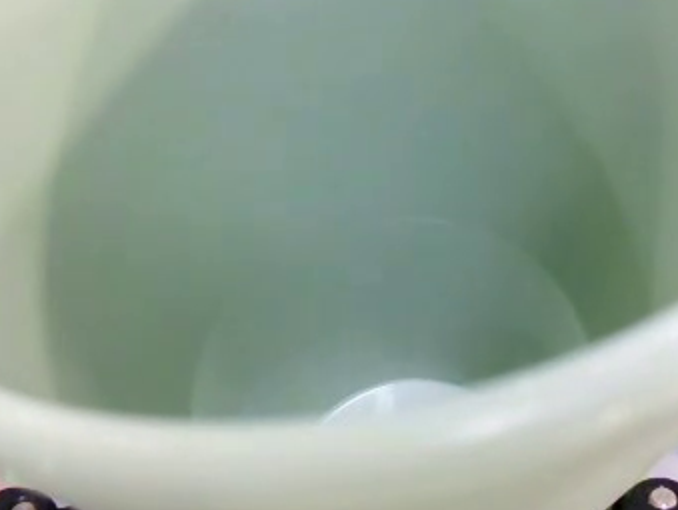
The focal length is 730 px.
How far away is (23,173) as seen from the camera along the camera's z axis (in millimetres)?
108

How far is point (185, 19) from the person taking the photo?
0.122 m

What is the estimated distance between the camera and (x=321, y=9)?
0.126 meters

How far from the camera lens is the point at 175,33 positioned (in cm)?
12.2

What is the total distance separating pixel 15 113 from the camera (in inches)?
4.13

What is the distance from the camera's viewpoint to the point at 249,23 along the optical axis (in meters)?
0.126
